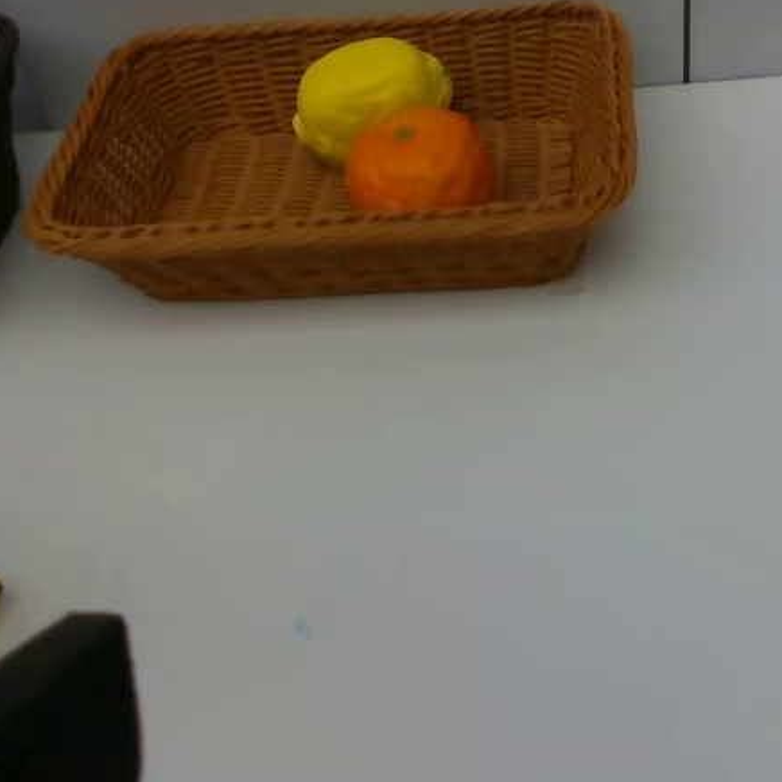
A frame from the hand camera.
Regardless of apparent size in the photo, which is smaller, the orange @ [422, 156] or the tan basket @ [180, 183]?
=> The orange.
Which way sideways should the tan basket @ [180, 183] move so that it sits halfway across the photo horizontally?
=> Right.
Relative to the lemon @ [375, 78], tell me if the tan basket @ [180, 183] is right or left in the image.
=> Left.
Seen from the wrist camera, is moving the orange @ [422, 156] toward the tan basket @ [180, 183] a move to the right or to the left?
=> Left.
